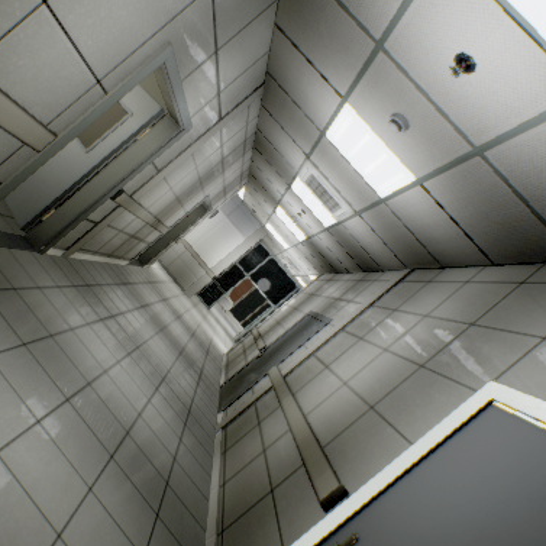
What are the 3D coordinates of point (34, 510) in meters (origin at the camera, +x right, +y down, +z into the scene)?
(-1.15, 1.13, 2.11)

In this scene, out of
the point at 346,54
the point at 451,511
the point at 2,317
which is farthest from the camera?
the point at 346,54

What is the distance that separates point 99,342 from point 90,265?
87.8 inches

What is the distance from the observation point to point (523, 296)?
143 inches

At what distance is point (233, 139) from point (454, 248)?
3603 mm

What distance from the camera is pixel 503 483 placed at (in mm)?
2205

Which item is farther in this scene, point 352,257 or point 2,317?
point 352,257

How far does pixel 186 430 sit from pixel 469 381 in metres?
3.06

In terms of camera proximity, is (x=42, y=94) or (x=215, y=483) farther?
(x=215, y=483)

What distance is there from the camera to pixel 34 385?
9.32 feet

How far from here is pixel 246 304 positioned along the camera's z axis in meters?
31.4

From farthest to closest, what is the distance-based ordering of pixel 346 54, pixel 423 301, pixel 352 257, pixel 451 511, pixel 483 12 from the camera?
pixel 352 257
pixel 423 301
pixel 346 54
pixel 483 12
pixel 451 511

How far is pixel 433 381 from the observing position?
3.42 metres

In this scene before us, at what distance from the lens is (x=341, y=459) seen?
3.33 meters

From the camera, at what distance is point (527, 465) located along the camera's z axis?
220 cm

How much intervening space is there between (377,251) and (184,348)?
12.2 feet

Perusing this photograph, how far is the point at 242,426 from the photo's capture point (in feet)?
18.3

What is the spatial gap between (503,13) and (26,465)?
330cm

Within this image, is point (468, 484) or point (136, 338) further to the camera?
point (136, 338)

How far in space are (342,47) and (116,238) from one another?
437 centimetres

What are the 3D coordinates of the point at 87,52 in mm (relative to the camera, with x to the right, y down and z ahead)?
(-1113, -1323, 2575)

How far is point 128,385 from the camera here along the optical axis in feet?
14.4

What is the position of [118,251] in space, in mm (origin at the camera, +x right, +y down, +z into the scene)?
(-2655, -378, 7533)
